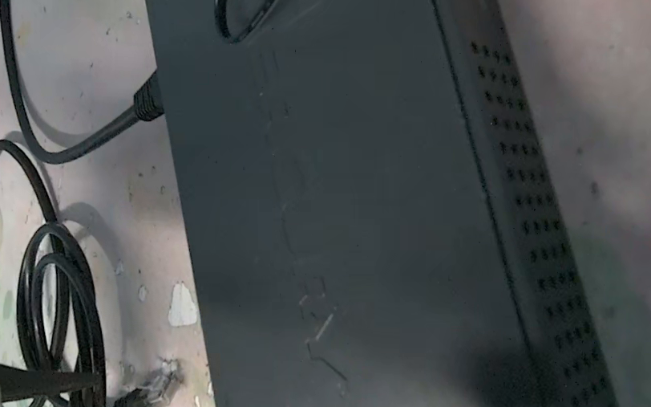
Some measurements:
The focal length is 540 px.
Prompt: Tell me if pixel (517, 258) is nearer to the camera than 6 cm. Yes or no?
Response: no

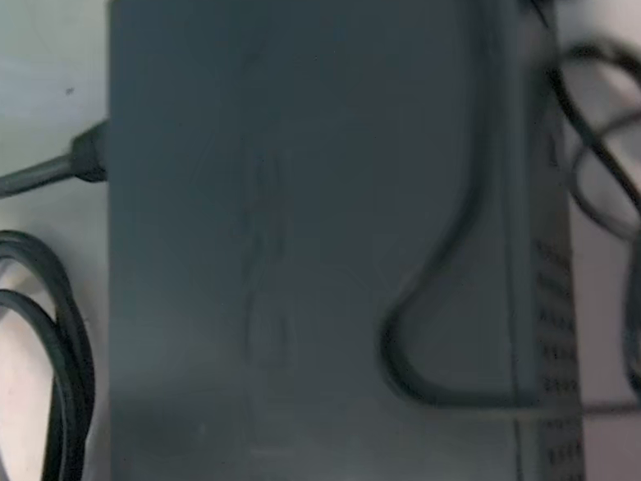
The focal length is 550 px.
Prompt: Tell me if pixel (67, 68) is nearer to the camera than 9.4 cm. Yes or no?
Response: no

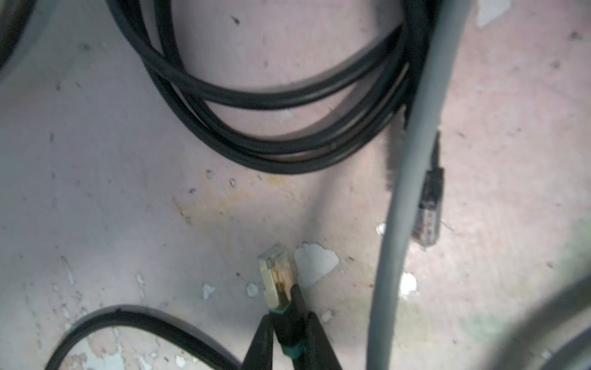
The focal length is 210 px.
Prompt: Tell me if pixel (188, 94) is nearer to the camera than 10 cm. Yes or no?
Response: yes

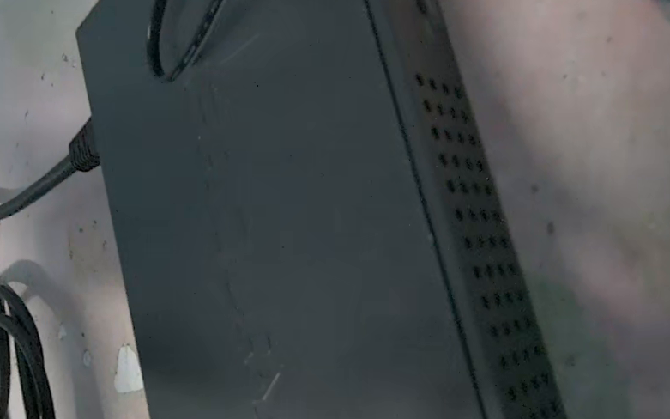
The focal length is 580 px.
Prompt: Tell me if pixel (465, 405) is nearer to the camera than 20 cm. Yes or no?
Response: yes

